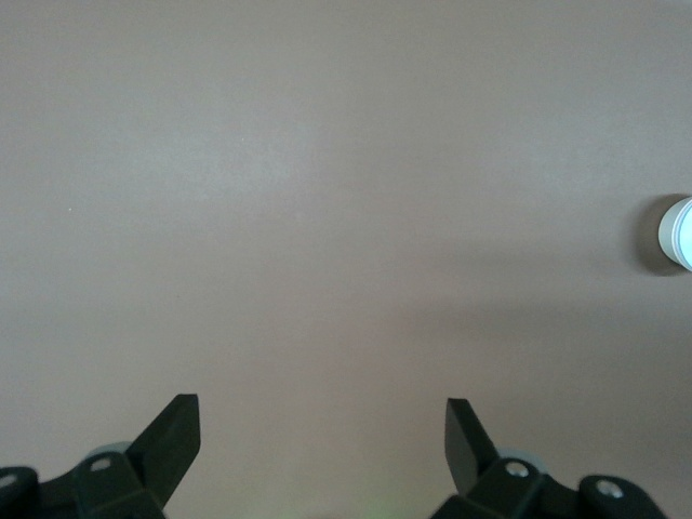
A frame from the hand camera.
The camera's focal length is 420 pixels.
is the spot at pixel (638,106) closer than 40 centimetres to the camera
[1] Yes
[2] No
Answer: 2
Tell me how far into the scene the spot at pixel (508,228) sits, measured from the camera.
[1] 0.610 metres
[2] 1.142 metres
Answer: 1
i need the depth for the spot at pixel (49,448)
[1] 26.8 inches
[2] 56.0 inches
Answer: 1
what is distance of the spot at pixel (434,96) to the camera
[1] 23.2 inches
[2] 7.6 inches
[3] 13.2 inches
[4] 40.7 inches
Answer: 1
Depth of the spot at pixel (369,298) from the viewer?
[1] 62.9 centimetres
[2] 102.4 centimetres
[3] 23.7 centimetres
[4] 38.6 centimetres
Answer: 1
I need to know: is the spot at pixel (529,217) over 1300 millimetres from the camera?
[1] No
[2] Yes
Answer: 1
